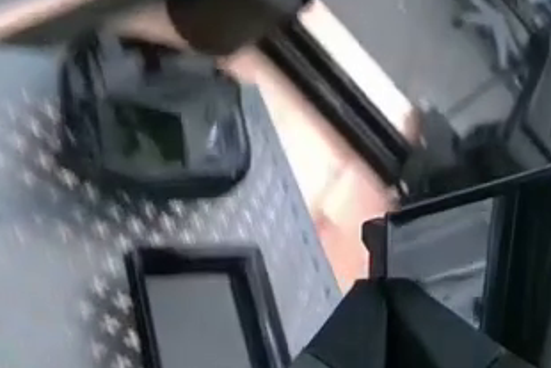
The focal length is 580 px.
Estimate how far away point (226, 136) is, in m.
0.26
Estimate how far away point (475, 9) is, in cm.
394.6
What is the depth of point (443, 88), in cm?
312.3
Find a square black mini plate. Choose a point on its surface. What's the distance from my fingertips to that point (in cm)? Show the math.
Where the fingertips would meet: pixel (388, 311), depth ≈ 11.0 cm
Square black mini plate: pixel (178, 276), depth ≈ 23.3 cm
Ahead = object depth - fingertip depth = 23.3 - 11.0 = 12.3 cm
Right of the fingertips ≈ -7.4 cm
Down from the fingertips ≈ 0.8 cm
Total distance = sqrt(ahead^2 + right^2 + down^2) = sqrt(12.3^2 + (-7.4)^2 + 0.8^2) = 14.4 cm
